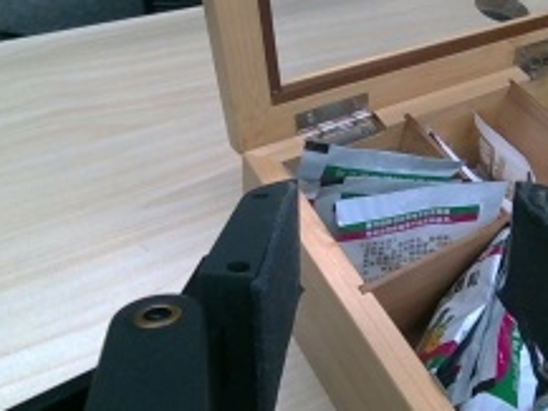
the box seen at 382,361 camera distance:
6.9 inches
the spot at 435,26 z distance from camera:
10.5 inches
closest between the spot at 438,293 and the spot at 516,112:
the spot at 438,293
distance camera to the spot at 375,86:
9.9 inches
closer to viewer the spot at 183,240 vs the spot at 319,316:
the spot at 319,316
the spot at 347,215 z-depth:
7.9 inches
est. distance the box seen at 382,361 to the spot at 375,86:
5.1 inches
